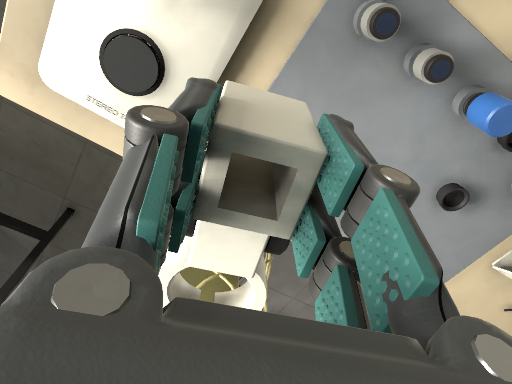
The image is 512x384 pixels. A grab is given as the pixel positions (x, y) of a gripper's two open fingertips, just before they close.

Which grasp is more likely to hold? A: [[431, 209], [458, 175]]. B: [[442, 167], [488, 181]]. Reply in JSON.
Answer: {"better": "A", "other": "misses"}

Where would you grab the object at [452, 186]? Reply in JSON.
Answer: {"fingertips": [[431, 207], [470, 181]]}

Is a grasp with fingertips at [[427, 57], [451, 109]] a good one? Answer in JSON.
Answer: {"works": false, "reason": "finger_hits_object"}

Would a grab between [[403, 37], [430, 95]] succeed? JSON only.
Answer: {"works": true}

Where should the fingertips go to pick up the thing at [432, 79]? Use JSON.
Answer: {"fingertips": [[409, 86], [441, 36]]}

